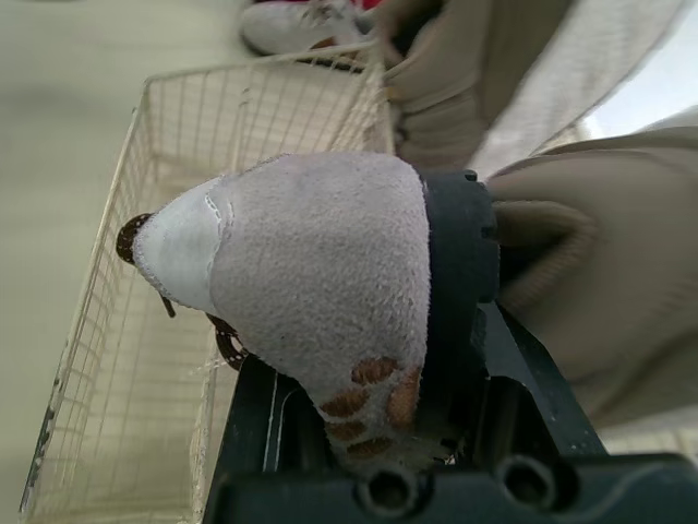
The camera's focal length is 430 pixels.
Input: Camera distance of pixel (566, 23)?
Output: 0.170 metres
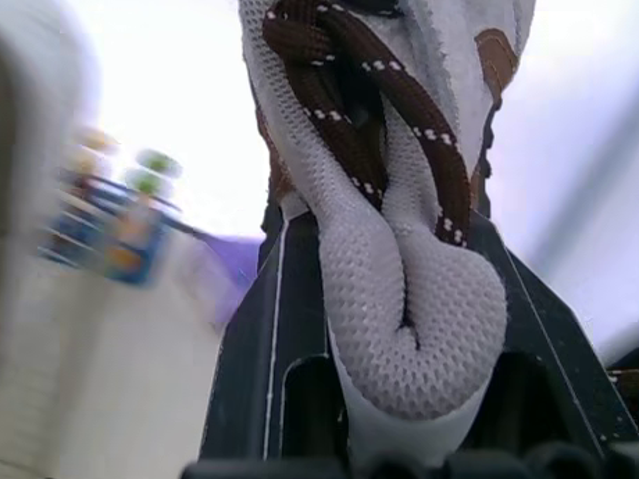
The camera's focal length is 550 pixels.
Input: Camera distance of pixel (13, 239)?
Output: 0.218 metres
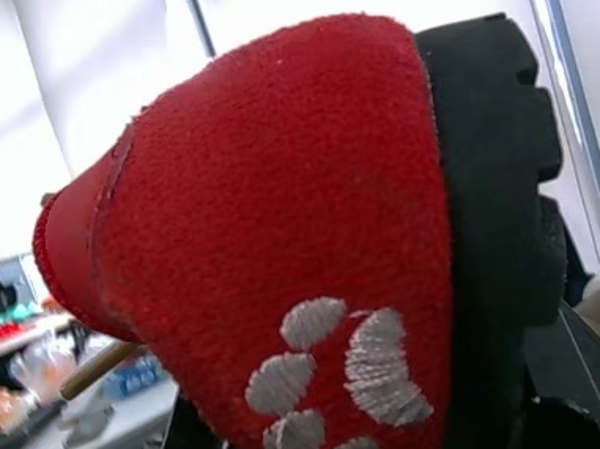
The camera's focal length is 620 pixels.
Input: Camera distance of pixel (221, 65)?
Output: 0.065 metres
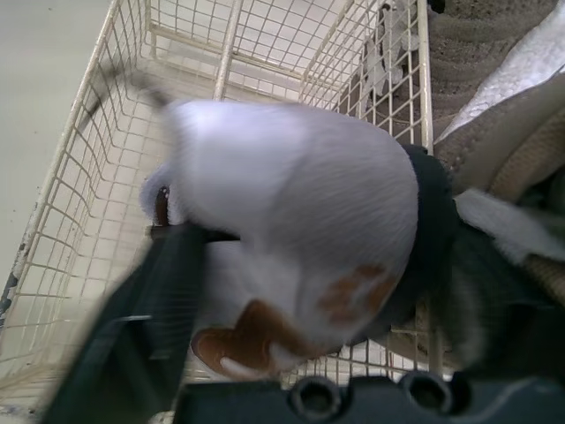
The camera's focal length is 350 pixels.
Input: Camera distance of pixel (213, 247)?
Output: 0.079 metres
